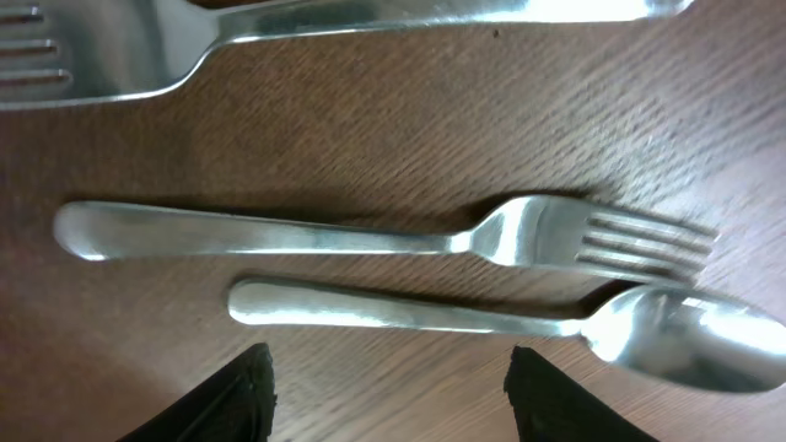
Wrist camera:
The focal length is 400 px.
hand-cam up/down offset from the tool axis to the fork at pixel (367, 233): 1.4 centimeters up
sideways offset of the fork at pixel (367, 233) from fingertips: 0.7 centimeters left
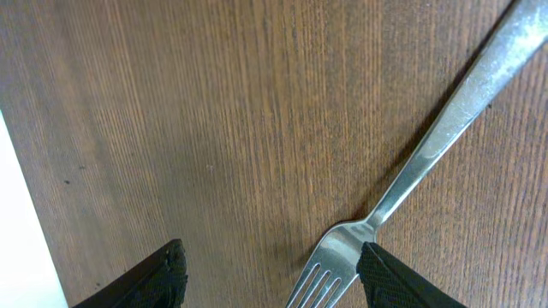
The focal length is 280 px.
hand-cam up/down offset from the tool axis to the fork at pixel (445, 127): 3.2 centimeters up
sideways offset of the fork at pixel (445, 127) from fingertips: 7.5 centimeters right
